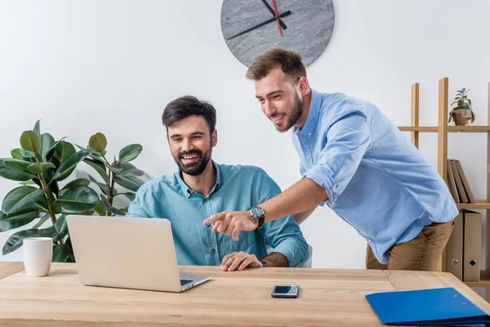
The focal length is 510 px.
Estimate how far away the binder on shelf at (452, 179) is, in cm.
298.0
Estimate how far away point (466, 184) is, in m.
3.000
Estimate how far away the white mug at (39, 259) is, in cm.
167.1
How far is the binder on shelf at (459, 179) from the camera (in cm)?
299.2
